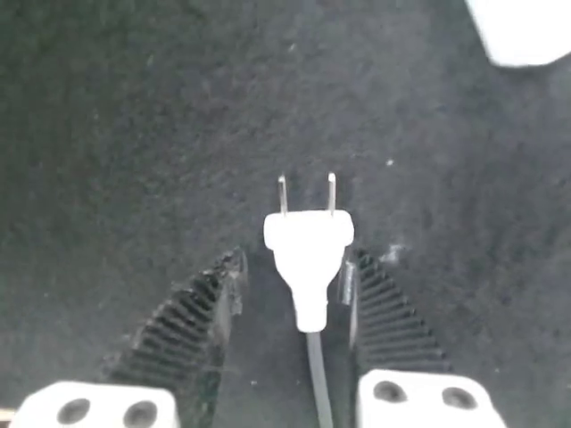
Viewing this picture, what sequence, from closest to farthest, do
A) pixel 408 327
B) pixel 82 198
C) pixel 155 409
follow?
pixel 155 409, pixel 408 327, pixel 82 198

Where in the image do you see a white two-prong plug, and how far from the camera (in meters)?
[308,254], 0.111 meters

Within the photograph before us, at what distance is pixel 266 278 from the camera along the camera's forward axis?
0.409 ft

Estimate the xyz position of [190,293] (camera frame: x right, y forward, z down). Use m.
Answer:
(-0.023, 0.103, 0.022)

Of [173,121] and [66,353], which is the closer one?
[173,121]

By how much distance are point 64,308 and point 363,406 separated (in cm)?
9.7

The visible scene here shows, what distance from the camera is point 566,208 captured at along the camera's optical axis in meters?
0.121

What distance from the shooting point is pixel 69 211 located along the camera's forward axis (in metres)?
0.115

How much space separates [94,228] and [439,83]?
0.104m

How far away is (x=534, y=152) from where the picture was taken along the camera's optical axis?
0.379 ft

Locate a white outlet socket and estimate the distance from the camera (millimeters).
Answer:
(526,27), 88 millimeters

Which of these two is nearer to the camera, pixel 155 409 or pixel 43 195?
pixel 155 409

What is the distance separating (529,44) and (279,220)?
7.3cm

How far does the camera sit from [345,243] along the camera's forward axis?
116 millimetres

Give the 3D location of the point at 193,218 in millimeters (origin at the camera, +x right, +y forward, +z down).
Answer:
(-25, 117, 3)

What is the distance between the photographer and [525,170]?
0.384 feet

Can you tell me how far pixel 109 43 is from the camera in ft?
0.332

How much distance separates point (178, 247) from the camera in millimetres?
120
